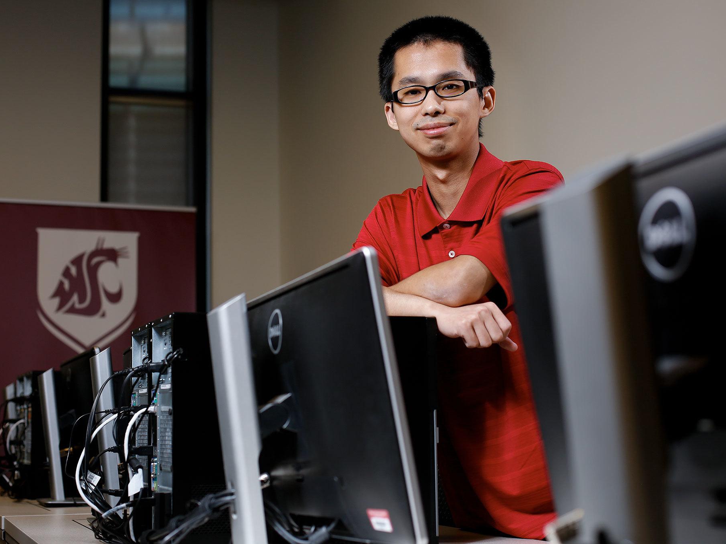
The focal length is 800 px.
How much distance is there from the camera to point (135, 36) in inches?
228

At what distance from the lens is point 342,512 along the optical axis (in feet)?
3.19

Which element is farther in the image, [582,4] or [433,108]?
[582,4]

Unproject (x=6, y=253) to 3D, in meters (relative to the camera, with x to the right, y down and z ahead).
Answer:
(-2.04, -0.11, 4.58)

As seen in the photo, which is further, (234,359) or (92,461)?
(92,461)

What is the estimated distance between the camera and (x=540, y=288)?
63cm

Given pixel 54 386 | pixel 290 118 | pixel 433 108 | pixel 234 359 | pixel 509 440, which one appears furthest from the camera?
pixel 290 118

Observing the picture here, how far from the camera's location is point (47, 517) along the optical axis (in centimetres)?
210

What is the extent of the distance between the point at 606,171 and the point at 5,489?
123 inches

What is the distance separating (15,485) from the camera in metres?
2.81

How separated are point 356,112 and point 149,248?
1.55 meters

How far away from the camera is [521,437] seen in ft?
4.16

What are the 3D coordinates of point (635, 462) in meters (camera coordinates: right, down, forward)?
(0.18, 0.13, 0.54)

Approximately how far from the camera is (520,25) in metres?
2.97

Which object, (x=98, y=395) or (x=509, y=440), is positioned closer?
(x=509, y=440)

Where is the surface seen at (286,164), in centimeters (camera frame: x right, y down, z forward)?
(-55, -77, 571)

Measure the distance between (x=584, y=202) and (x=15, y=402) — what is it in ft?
9.93

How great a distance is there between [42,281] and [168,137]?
1.65 m

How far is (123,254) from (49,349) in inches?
27.4

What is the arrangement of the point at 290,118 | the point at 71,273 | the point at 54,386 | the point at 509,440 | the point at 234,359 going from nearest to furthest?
the point at 234,359 → the point at 509,440 → the point at 54,386 → the point at 71,273 → the point at 290,118

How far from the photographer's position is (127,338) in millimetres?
4517

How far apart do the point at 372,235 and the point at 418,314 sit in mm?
453

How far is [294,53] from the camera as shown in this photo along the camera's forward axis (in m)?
5.58
